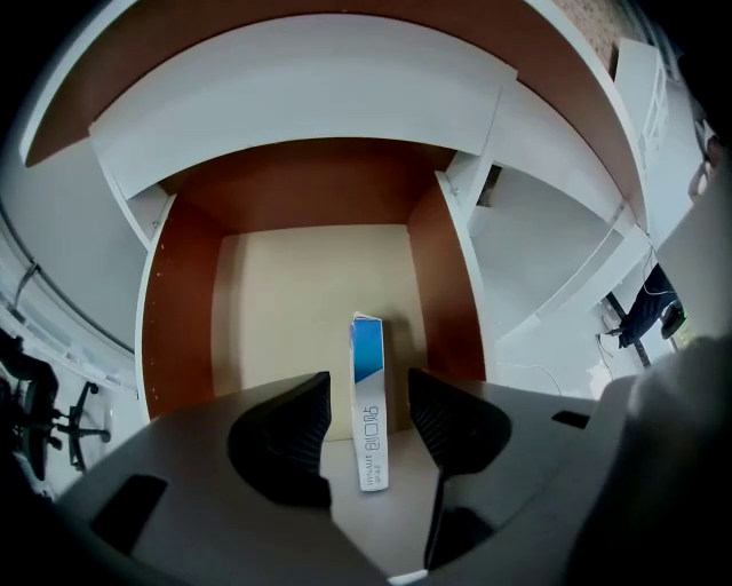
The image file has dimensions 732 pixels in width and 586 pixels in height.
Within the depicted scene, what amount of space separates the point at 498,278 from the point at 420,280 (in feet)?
2.139

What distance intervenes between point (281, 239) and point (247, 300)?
0.302 ft

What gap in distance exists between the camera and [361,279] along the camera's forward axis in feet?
0.696

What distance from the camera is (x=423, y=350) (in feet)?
0.644

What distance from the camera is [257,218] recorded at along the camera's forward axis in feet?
0.635

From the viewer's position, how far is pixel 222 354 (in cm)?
17.1

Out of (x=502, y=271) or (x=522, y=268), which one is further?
(x=502, y=271)

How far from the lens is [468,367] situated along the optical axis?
0.122m

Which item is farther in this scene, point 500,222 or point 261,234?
point 500,222

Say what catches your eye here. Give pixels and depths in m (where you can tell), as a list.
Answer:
- small blue-and-white box (367, 394)
- desk drawer (308, 286): 0.203 m

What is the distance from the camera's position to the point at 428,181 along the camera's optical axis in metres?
0.162

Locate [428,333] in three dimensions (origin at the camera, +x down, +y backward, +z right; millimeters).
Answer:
(51, -193, 72)

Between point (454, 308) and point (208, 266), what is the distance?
28.9 cm

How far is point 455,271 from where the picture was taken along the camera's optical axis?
0.444ft

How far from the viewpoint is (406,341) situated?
19.7 centimetres

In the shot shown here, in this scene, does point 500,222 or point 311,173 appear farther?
point 500,222

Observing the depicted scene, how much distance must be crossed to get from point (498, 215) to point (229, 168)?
0.814 metres

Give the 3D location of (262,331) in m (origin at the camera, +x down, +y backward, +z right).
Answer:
(0.048, -0.184, -0.124)
